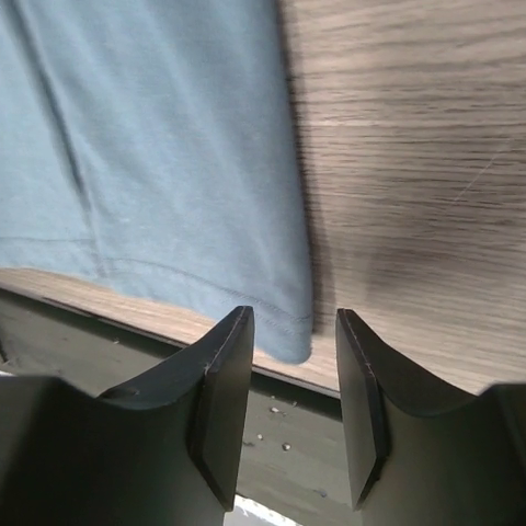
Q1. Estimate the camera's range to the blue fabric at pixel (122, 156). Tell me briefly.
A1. About 7.0 in from the camera.

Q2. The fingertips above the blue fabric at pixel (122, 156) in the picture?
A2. No.

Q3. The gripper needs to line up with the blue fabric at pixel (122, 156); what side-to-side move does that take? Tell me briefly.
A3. About 2.8 in to the left.

